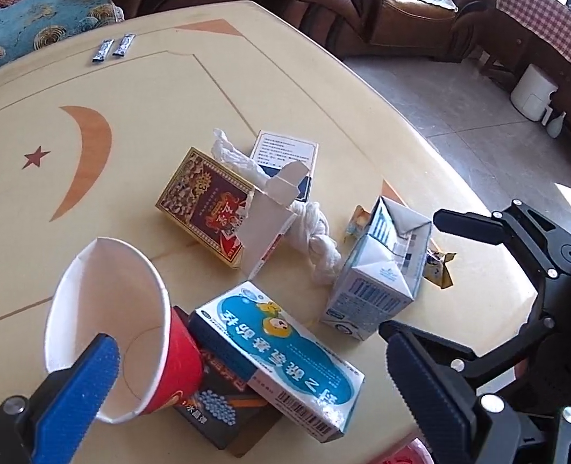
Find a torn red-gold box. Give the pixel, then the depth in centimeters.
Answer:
(212, 205), 24.9 centimeters

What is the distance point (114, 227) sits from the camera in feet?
0.864

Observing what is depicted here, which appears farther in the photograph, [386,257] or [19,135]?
[19,135]

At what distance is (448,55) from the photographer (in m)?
1.653

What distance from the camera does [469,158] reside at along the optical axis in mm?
1175

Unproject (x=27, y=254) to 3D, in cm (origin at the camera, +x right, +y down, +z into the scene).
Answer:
(-23.3, 1.8, 23.3)

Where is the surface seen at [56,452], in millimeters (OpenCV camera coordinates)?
(-56, 55, 54)

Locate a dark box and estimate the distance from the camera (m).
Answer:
(222,409), 0.176 m

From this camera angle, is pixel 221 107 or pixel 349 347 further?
pixel 221 107

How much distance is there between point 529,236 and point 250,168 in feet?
0.713

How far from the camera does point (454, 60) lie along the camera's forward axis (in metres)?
1.733

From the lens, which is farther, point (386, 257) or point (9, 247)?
point (9, 247)

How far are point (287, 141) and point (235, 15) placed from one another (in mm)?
427

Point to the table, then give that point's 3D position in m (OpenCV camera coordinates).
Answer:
(2, 232), at (-0.279, -0.003, 0.239)

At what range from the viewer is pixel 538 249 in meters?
0.166

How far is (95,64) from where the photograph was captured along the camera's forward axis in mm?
413

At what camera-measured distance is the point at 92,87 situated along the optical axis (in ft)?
1.236

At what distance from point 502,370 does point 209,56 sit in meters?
0.508

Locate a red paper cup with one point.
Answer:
(125, 328)

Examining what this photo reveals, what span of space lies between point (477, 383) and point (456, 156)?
1.253m

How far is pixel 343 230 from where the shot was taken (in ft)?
0.969
